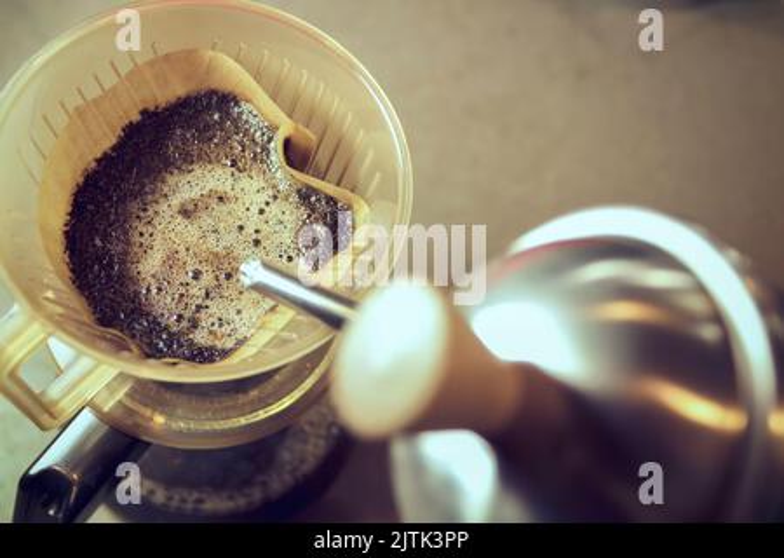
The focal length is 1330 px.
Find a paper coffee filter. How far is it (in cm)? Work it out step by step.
Position in the image: (157, 95)
Edge pixels: (60, 133), (366, 213)
Span in the image = √((366 - 60)² + (213 - 133)²) = 316 px
Real span ≈ 9.4 cm
Distance from the camera = focal length × real span / span in the image = 1330 × 9.4 / 316 = 39.6 cm
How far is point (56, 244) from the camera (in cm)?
38.4
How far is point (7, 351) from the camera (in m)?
0.349
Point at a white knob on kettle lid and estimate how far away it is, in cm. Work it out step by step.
Position in the image: (419, 368)
Edge pixels: (338, 344), (518, 398)
Span in the image = √((518 - 338)² + (398 - 344)²) = 188 px
Real span ≈ 3.8 cm
Distance from the camera = focal length × real span / span in the image = 1330 × 3.8 / 188 = 26.9 cm
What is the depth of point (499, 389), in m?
0.285
